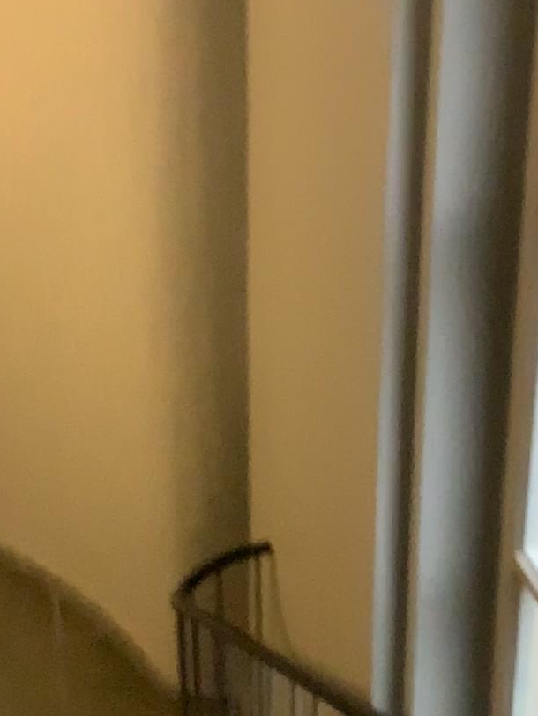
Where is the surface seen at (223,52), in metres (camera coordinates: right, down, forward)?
(-0.13, -0.89, 4.13)

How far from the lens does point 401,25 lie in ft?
8.63

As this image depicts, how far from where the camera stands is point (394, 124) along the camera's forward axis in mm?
2711

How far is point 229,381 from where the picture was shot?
15.0ft

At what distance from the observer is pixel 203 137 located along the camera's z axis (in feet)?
14.0

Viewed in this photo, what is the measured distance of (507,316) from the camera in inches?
110

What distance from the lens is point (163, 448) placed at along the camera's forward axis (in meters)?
4.77

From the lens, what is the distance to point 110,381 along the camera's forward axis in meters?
4.90

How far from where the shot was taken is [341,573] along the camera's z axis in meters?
3.70

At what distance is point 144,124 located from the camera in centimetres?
429
